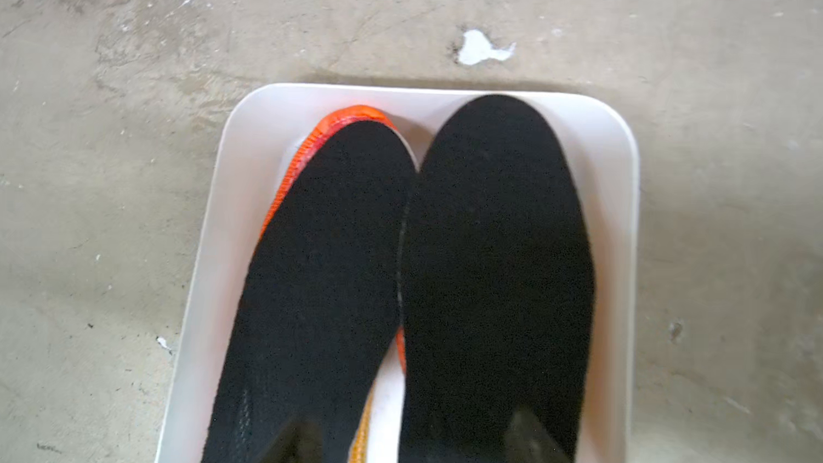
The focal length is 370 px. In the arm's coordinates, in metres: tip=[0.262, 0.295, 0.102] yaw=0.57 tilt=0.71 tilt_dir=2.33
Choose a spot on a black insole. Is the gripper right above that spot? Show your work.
Black insole: pixel (495, 261)
Going straight down, the gripper lands at: (431, 392)
Error right in the image ≈ 0.027 m
Error up in the image ≈ 0.048 m
Image right, in the arm's axes = (cos(yaw), sin(yaw)) = (cos(0.57), sin(0.57)) = (0.842, 0.540)
Image up, in the arm's axes = (-sin(yaw), cos(yaw)) = (-0.540, 0.842)
Move = error right · image right + error up · image up = 0.027 · (0.842, 0.540) + 0.048 · (-0.540, 0.842) = (-0.003, 0.055) m
Target = tip + move = (0.262, 0.295) + (-0.003, 0.055) = (0.259, 0.350) m
Length of the move = √((-0.003)² + 0.055²) = 0.055 m
Lined up (within 0.02 m)? 0.055 ≥ 0.02, so no
